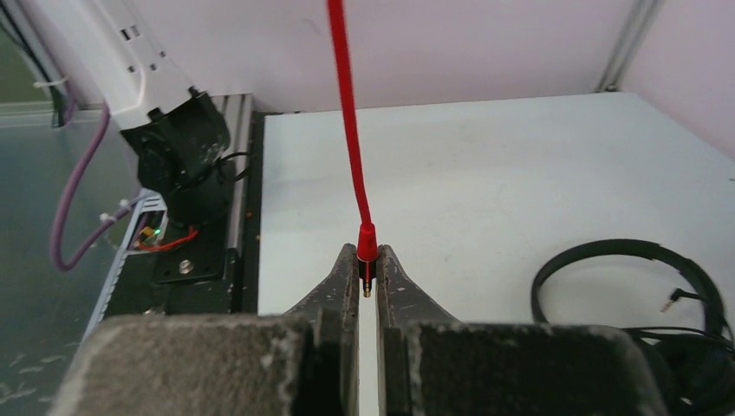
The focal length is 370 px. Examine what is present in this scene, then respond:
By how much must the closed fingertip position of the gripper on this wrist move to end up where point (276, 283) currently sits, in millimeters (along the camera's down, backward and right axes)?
(60, -239, -98)

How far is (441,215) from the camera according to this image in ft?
1.521

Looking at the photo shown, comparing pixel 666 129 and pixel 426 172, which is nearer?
pixel 426 172

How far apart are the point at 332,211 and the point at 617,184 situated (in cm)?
39.6

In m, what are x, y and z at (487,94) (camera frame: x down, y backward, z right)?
(-0.231, -0.757, 0.238)

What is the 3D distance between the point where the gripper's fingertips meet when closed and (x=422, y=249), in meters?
0.283

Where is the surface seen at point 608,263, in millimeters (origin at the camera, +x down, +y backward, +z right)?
(61, -414, 267)

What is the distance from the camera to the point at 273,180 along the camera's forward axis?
0.505 metres

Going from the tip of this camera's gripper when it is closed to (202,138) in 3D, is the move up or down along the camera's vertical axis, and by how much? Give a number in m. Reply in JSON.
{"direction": "up", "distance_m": 0.086}

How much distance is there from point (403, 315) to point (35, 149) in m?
0.696

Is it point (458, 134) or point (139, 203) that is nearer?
point (139, 203)

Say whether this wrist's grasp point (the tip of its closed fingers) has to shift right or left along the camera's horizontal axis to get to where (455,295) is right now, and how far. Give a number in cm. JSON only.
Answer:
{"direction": "right", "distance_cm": 8.7}

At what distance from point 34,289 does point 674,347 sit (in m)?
0.581

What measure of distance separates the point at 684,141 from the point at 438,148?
405 mm

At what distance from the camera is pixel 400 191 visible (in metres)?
0.494

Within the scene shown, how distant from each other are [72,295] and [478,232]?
17.19 inches

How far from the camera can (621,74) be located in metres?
0.750

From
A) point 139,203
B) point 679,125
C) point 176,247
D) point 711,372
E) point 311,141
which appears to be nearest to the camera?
point 711,372

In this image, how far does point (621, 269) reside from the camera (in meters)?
0.409

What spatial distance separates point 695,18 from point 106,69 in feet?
2.718

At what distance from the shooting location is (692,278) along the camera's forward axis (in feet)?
1.104

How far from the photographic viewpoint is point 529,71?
736 millimetres

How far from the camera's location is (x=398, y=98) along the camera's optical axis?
72.9 centimetres

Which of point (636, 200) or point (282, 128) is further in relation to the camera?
point (282, 128)

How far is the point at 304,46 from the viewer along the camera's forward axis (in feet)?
2.087

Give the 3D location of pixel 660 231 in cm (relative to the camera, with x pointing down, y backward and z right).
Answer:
(2.9, -45.1, 35.5)

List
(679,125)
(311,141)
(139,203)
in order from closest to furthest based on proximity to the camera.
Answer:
(139,203) < (311,141) < (679,125)
